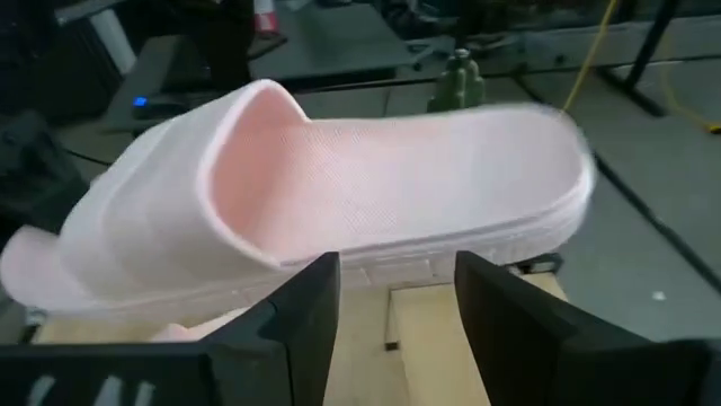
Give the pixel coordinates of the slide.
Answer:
[337, 193]

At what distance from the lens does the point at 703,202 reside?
194.7cm

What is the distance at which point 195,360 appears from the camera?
3.5cm

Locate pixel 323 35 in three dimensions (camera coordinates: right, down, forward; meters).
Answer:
(-0.127, -0.488, 1.055)

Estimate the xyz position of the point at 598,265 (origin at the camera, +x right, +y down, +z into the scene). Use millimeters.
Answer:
(1067, 284, 1675)

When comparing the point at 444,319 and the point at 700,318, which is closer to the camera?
the point at 444,319

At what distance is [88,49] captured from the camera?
2414mm

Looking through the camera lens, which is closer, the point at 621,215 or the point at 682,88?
the point at 621,215

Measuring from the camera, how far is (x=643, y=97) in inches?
106.39

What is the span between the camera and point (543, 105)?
2.714 meters

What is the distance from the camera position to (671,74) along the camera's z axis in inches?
118.03

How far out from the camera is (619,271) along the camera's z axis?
5.404 ft

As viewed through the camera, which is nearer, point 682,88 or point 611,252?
point 611,252

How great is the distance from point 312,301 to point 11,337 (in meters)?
0.736

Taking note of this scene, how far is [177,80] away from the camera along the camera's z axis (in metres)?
0.965

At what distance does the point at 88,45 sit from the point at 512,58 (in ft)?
10.674

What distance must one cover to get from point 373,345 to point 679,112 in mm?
3165

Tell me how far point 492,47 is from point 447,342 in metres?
3.516
